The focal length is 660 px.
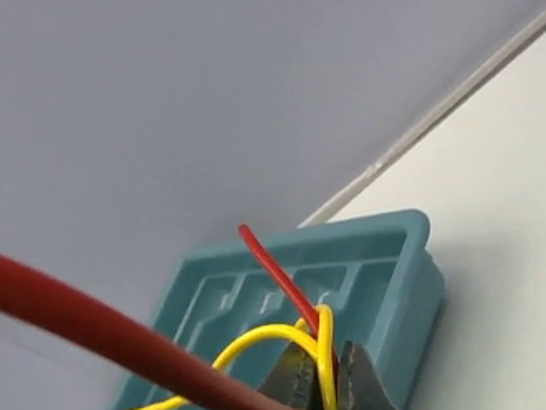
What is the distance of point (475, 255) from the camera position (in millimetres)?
562

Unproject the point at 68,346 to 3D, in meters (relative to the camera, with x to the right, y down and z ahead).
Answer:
(-0.327, 0.230, 1.079)

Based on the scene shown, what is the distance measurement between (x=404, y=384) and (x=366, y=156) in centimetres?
38.0

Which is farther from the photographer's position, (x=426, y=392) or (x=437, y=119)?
(x=437, y=119)

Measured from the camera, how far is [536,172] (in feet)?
1.82

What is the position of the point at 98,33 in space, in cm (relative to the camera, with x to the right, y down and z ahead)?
(-18.3, -18.0, 74.4)

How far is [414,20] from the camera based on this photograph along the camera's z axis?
0.73m

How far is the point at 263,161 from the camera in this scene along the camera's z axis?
84.6 centimetres

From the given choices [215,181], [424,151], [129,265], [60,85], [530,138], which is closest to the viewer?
[530,138]

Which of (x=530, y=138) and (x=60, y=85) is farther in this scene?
(x=60, y=85)

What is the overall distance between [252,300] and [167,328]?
15.5 cm

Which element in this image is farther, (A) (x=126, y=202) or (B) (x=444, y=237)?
(A) (x=126, y=202)

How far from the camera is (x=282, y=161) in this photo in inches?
33.30

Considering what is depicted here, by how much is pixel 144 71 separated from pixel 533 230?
0.47 metres

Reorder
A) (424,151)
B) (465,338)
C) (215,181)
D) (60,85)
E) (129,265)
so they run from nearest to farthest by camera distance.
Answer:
(465,338) → (424,151) → (60,85) → (215,181) → (129,265)

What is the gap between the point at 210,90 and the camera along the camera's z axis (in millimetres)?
785

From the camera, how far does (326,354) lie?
0.419 feet

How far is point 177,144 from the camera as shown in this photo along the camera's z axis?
831 mm

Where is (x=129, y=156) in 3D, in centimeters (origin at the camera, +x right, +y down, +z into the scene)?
(-17.3, -5.8, 84.2)

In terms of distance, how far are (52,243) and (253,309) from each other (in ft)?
1.02

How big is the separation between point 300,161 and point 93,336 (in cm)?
78.7

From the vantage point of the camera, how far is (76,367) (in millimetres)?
1109

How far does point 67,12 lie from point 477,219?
0.47 metres
